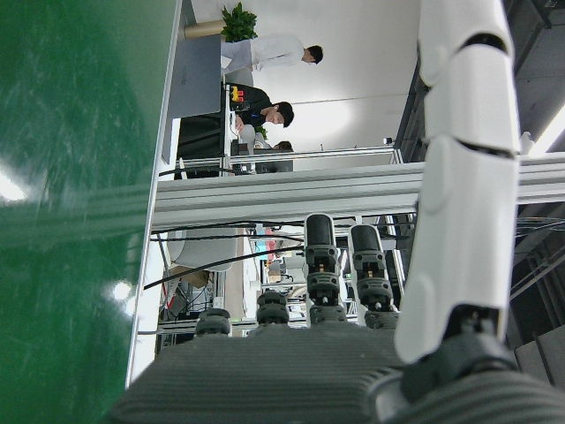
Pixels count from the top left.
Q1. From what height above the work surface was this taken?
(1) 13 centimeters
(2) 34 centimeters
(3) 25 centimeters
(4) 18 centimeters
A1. (1) 13 centimeters

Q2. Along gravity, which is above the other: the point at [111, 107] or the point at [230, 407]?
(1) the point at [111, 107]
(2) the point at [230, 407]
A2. (2) the point at [230, 407]

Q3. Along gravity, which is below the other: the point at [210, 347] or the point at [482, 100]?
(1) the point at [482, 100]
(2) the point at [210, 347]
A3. (2) the point at [210, 347]

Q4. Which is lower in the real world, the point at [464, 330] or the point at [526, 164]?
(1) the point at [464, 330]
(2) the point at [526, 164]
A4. (1) the point at [464, 330]

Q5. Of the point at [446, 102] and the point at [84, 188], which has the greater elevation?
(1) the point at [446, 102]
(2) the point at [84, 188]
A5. (1) the point at [446, 102]

